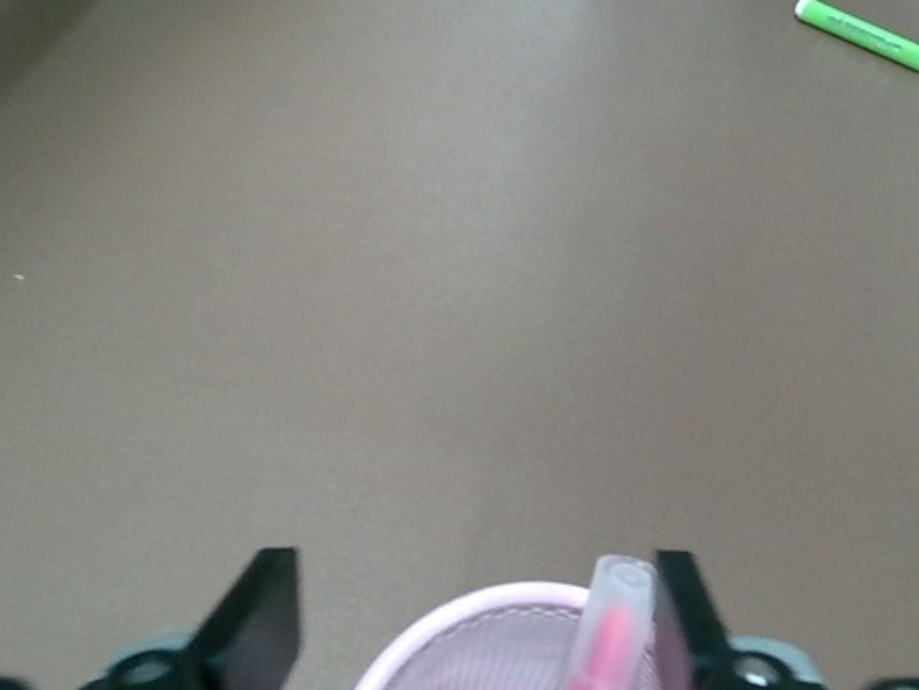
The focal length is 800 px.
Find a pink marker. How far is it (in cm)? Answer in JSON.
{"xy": [614, 626], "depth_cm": 17.7}
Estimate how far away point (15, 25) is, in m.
0.474
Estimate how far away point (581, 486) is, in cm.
30.7
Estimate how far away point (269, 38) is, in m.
0.489
